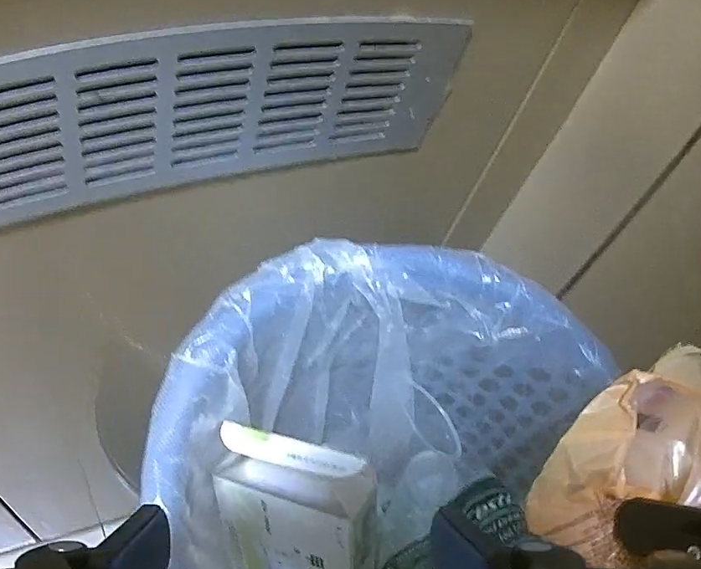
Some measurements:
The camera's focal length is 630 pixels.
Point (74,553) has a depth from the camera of 8.9cm.
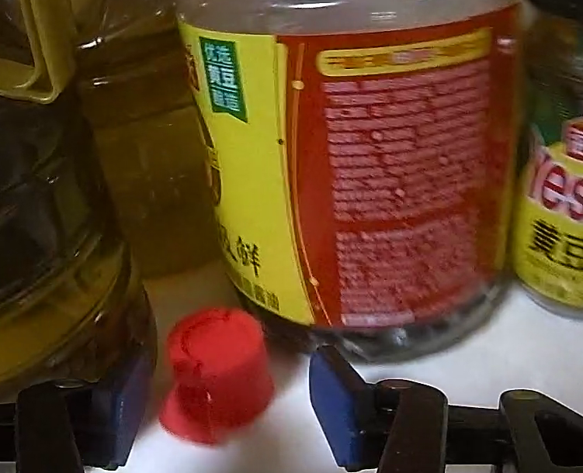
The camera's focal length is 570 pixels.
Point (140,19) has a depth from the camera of 17.5cm.
